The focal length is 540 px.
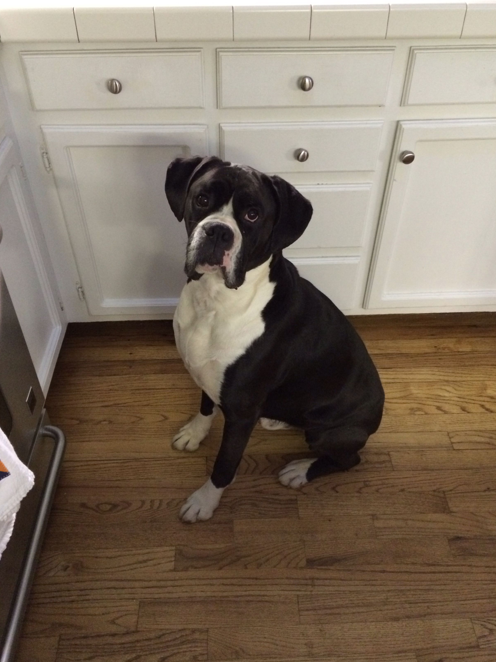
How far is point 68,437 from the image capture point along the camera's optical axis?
160cm

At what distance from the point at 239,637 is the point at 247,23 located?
139 centimetres

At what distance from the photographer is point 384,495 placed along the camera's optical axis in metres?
1.49

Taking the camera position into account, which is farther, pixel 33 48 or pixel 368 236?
pixel 368 236

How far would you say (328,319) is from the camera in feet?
4.21

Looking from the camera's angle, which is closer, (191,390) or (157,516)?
(157,516)

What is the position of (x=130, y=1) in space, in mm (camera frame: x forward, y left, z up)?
(1219, 267, 750)

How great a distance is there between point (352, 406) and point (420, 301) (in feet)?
2.10

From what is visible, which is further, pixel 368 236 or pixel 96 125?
pixel 368 236

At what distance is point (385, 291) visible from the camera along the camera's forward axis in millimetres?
1809

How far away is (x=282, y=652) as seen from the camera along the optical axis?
1.19 meters

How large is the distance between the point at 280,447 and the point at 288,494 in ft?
0.53

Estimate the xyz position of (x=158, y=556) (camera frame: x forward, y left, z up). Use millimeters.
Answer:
(1340, 223, -563)

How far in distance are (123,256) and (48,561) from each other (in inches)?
34.1

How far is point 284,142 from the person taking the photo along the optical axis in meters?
1.42

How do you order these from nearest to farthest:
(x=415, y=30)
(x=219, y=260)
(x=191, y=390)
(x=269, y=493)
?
(x=219, y=260)
(x=415, y=30)
(x=269, y=493)
(x=191, y=390)

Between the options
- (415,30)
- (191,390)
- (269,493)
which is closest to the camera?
(415,30)

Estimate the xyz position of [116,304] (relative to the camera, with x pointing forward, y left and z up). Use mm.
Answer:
(1761, 432, 86)

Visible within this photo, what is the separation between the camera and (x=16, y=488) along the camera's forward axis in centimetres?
84

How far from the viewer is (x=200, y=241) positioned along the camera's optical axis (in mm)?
1027

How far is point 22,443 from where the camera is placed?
3.92 ft

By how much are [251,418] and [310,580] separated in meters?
0.43

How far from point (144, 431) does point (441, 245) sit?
3.57 ft
